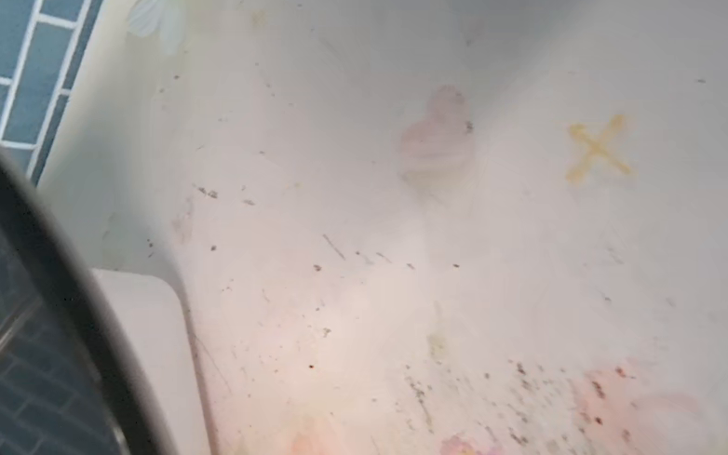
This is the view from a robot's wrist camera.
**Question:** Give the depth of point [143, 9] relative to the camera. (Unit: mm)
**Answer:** 460

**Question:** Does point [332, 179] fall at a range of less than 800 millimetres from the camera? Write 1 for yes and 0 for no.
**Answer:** 1

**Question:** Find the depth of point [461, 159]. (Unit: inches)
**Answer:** 11.4

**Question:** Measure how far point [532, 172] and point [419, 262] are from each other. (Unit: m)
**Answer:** 0.059

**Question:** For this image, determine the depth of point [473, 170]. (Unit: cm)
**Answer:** 28.5

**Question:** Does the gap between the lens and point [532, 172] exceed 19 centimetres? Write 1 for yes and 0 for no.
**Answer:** 1

